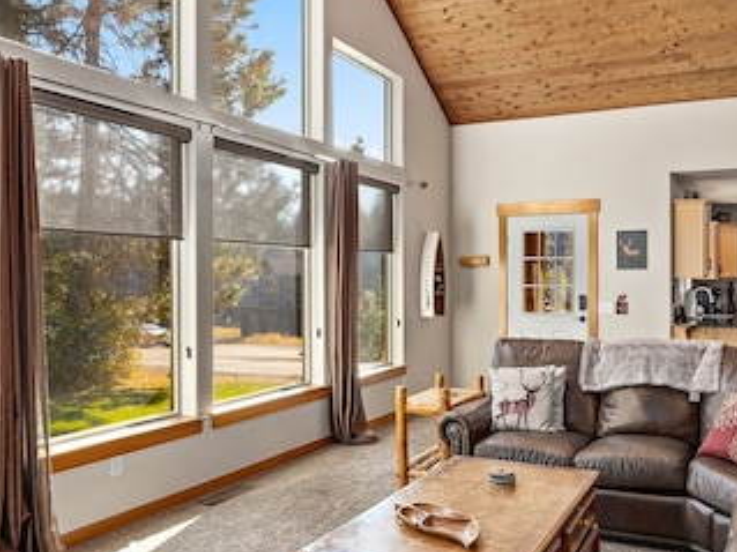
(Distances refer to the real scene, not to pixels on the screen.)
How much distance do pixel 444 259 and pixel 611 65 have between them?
2.61 meters

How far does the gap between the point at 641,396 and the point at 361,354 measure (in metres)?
3.05

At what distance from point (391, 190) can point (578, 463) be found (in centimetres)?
380

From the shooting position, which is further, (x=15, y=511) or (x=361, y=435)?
(x=361, y=435)

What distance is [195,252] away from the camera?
4.48 metres

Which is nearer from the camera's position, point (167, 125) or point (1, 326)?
point (1, 326)

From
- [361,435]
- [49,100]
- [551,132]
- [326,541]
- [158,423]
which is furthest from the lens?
[551,132]

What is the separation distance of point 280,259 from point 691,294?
5.05 metres

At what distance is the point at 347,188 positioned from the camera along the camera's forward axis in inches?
222

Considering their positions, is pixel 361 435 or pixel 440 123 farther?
pixel 440 123

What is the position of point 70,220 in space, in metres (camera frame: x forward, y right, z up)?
(3.75, -1.51, 0.29)

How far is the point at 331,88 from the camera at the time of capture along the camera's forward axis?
5.75m

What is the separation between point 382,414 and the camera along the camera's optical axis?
247 inches

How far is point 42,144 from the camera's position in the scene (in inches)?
143

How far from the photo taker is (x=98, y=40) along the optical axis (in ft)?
13.1

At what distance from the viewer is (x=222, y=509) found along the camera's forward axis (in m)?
4.15

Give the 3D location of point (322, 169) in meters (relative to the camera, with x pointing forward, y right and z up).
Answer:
(5.59, -0.34, 0.87)

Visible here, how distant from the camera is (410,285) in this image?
6.83 metres

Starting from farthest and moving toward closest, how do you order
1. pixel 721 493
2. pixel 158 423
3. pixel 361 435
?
1. pixel 361 435
2. pixel 158 423
3. pixel 721 493

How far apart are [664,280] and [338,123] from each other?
3.49m

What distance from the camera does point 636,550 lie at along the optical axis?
321 centimetres

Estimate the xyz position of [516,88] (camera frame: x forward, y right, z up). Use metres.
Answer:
(6.86, 1.57, 1.95)

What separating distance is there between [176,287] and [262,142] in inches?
48.7
